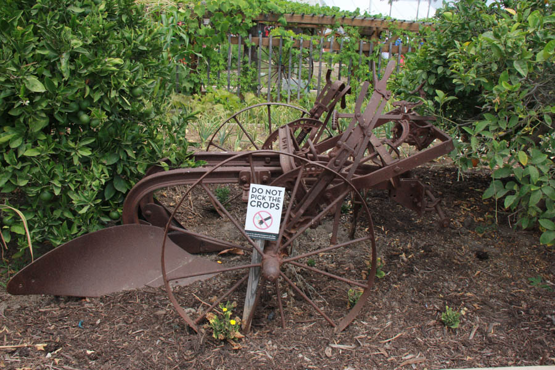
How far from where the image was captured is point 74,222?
2602mm

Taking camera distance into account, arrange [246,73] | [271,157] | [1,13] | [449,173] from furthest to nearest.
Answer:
[246,73], [449,173], [271,157], [1,13]

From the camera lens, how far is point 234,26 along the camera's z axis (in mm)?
6727

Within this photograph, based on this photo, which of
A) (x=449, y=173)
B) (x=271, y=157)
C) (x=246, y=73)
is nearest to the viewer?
(x=271, y=157)

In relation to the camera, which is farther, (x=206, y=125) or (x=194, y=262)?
(x=206, y=125)

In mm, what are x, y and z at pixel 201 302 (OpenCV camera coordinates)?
(-448, 697, 2533)

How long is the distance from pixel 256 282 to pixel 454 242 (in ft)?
5.96

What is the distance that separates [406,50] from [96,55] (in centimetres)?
619

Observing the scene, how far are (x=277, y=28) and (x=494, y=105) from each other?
5.22m

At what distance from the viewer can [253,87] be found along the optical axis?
23.7ft

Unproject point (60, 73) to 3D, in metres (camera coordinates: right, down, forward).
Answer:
(-1.23, -0.63, 2.41)

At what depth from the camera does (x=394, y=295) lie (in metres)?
2.69

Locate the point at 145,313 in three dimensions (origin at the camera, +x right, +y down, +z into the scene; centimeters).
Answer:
(-75, 73, 243)

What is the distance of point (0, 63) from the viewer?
224 cm

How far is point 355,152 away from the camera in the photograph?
2.32 metres

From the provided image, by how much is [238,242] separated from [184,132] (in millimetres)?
922

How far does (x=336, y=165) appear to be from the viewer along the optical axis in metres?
2.26

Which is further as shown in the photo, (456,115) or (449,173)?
(449,173)

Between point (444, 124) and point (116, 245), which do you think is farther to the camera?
point (444, 124)

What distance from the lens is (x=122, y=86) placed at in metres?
2.53

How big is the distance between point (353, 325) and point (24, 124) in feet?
7.12

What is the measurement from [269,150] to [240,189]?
181 centimetres

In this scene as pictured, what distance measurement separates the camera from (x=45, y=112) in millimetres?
2426
